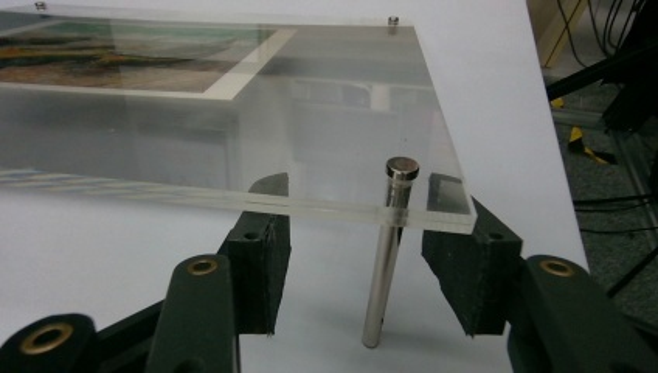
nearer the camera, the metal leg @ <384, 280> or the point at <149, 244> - The metal leg @ <384, 280>.
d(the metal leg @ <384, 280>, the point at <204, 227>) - 0.089 metres.
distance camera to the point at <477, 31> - 0.267 metres.
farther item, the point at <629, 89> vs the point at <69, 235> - The point at <629, 89>.
